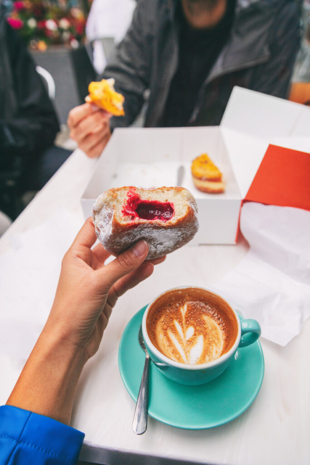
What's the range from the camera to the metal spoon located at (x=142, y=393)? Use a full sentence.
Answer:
The z-distance from the camera to the metal spoon located at (x=142, y=393) is 31.5 cm.
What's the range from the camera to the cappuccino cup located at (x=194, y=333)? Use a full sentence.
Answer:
The z-distance from the camera to the cappuccino cup located at (x=194, y=333) is 36.2 cm.
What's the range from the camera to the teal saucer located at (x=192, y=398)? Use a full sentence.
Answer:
The z-distance from the camera to the teal saucer located at (x=192, y=398) is 32.0 cm.
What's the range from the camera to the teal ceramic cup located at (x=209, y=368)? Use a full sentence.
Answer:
The z-distance from the camera to the teal ceramic cup located at (x=209, y=368) is 29.8 cm.
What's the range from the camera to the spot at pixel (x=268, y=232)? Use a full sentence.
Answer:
The z-distance from the camera to the spot at pixel (x=268, y=232) is 48.1 cm.
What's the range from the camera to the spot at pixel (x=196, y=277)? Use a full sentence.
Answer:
The z-distance from the camera to the spot at pixel (x=196, y=277) is 48.7 cm.
